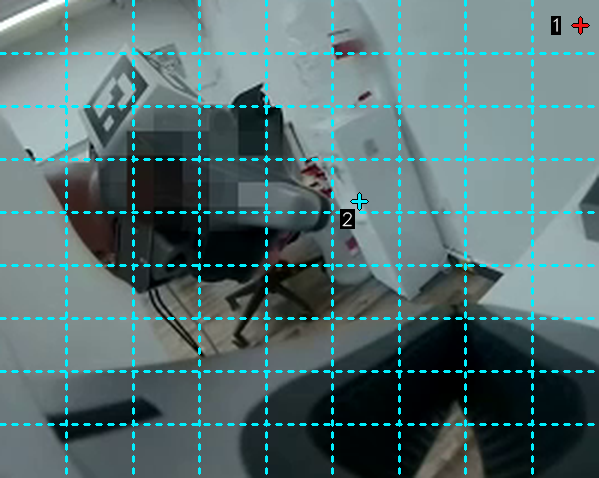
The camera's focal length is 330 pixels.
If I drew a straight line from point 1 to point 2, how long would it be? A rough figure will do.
894 millimetres.
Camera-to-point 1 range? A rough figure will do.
385 millimetres.
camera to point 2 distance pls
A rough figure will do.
1189 millimetres.
